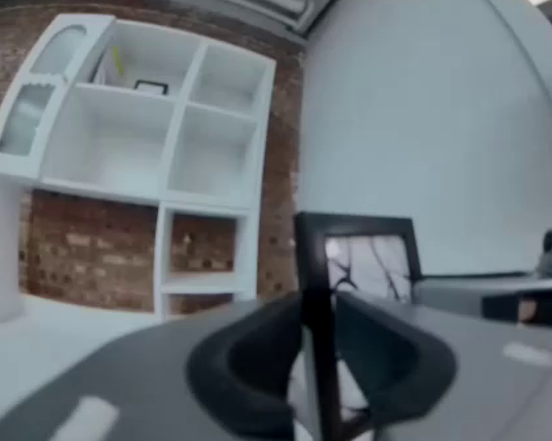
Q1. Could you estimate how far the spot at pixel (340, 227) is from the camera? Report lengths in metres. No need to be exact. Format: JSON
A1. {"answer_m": 0.12}

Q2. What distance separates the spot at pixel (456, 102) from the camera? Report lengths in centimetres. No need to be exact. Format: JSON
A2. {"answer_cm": 34}

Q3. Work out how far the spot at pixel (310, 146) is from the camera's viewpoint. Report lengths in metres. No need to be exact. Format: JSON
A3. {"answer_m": 1.00}

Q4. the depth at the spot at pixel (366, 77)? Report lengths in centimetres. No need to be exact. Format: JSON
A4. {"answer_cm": 64}

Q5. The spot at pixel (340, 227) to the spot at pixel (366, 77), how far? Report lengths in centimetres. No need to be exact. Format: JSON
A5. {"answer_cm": 86}

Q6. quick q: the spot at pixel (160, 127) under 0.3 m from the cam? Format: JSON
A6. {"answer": false}

